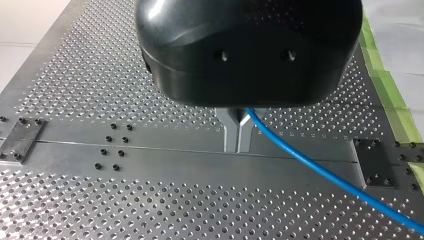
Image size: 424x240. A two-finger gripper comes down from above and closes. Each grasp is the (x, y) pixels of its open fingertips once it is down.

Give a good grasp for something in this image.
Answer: [[346, 217], [368, 207]]

